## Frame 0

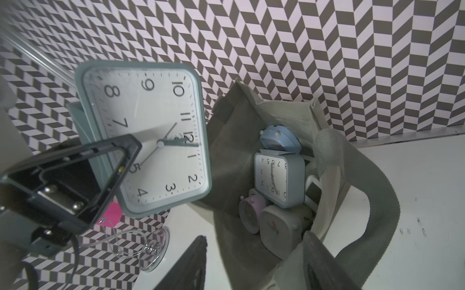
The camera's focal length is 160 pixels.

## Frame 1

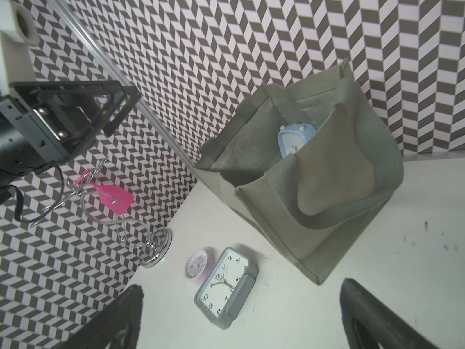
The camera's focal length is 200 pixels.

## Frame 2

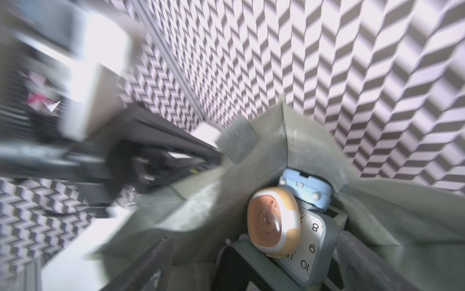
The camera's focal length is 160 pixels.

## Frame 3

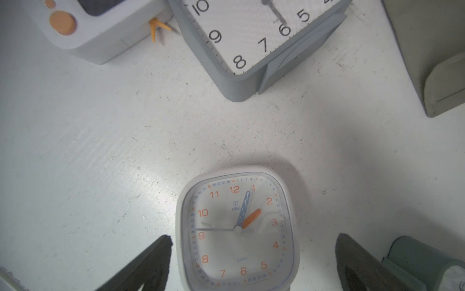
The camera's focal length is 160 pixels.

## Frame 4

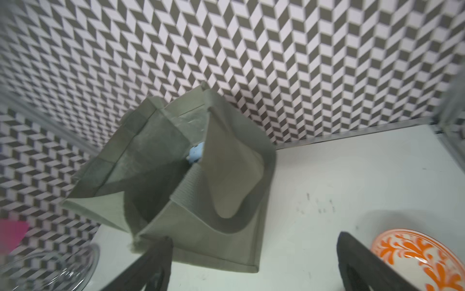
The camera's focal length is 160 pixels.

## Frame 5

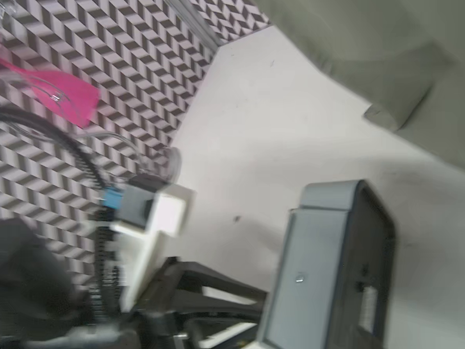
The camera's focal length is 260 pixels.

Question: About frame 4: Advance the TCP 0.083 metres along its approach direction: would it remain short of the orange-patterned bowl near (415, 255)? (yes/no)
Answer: Yes.

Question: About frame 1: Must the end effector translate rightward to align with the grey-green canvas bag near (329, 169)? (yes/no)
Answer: Yes.

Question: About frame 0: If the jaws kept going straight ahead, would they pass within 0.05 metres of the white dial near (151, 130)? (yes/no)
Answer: No.

